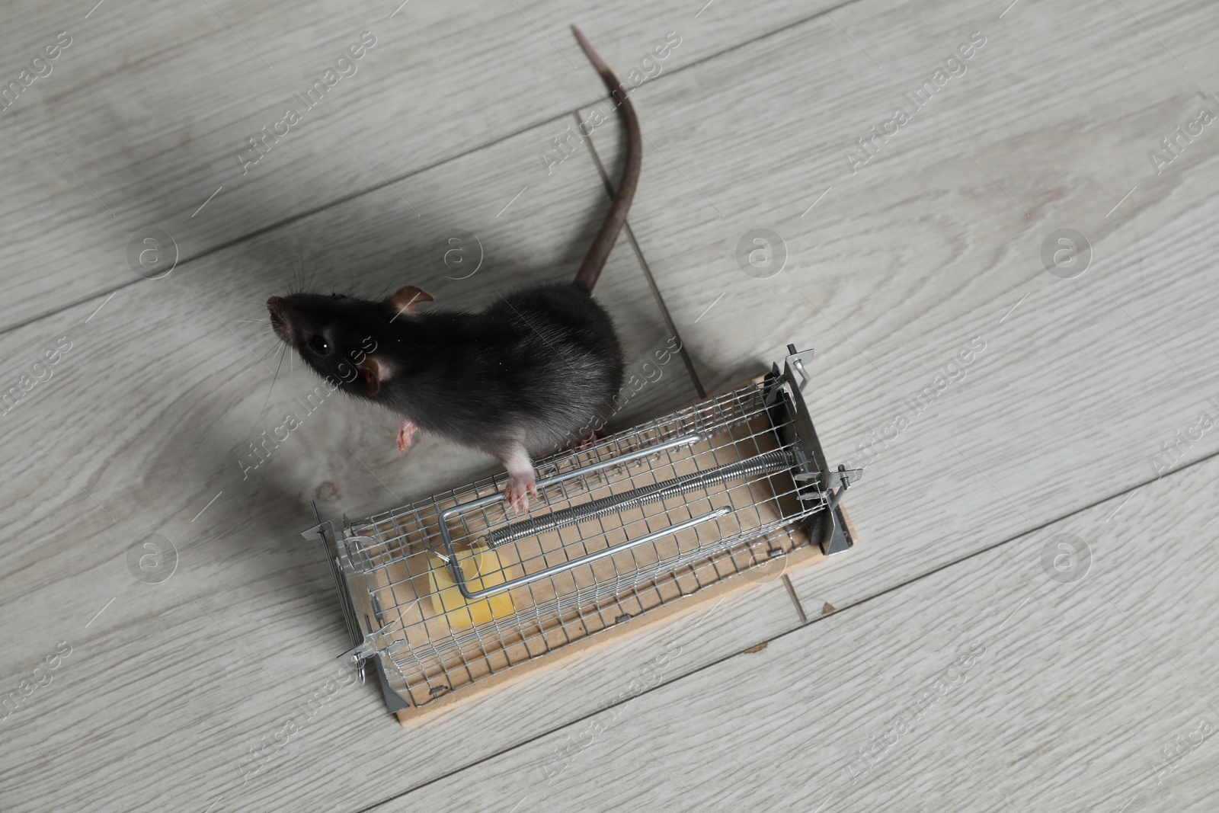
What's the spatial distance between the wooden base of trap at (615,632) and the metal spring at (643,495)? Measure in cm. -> 7.9
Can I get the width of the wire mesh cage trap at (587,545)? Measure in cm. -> 8.8
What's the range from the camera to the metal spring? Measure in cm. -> 50.1
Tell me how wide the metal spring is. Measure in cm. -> 0.8
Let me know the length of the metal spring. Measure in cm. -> 13.9
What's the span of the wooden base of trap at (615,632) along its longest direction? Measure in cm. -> 23.2
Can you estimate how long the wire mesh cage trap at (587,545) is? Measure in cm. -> 25.8
